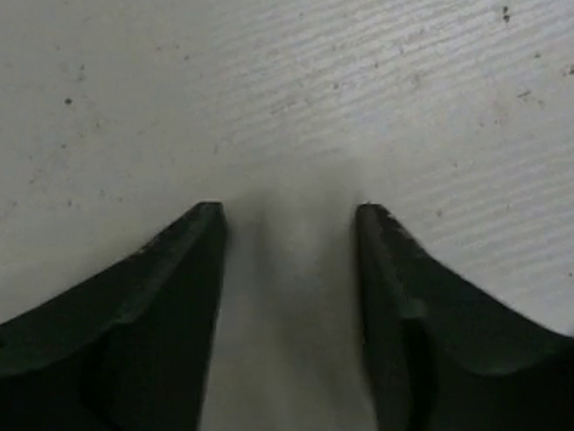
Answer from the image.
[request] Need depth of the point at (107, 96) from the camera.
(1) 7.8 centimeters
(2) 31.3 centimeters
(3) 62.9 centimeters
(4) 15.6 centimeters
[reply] (4) 15.6 centimeters
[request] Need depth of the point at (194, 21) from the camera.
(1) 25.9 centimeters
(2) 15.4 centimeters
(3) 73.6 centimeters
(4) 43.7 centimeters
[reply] (2) 15.4 centimeters
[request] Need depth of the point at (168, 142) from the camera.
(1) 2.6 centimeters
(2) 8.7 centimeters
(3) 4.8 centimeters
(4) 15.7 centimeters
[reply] (4) 15.7 centimeters
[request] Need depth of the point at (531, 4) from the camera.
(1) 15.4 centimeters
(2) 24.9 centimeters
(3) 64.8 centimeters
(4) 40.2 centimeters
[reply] (1) 15.4 centimeters
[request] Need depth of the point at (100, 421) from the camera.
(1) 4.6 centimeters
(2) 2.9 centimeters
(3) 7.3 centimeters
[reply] (3) 7.3 centimeters
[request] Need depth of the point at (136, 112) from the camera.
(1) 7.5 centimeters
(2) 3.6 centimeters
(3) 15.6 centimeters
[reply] (3) 15.6 centimeters
